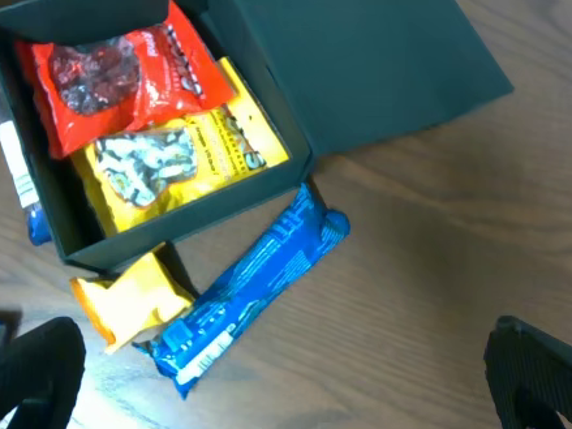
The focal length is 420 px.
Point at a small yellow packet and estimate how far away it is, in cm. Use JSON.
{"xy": [133, 303], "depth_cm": 30.4}
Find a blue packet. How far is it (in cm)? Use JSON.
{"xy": [310, 228], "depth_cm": 31.8}
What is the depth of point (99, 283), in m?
0.31
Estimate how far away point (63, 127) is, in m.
0.31
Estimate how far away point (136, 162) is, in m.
0.32
